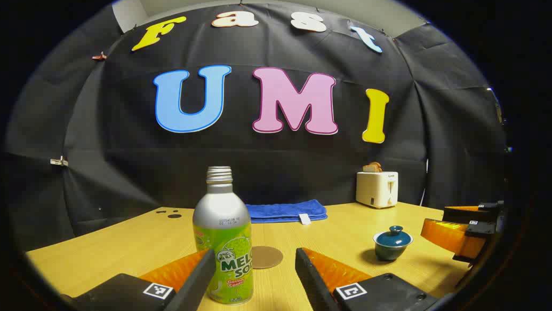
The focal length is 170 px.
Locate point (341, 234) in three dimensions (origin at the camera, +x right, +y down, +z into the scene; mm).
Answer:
(169, 219, 368)

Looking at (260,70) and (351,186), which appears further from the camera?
(351,186)

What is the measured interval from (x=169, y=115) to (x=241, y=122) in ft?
0.900

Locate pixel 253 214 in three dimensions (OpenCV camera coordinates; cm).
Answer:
(-7.4, 22.3, 54.8)

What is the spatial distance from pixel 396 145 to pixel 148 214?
1.216 meters

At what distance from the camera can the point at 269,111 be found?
60.3 cm

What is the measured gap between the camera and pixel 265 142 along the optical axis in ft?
2.052

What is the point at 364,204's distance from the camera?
2.276 ft

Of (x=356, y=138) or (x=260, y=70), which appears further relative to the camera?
(x=356, y=138)

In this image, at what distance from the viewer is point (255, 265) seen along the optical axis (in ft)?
0.762

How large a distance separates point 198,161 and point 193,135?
0.347 ft

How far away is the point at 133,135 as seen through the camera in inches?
20.00

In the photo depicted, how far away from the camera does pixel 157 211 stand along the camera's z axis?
53.7 cm

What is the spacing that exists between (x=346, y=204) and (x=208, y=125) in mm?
702

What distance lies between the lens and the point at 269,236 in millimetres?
383

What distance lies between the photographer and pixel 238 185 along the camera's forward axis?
0.626 m

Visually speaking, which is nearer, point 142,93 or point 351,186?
point 142,93
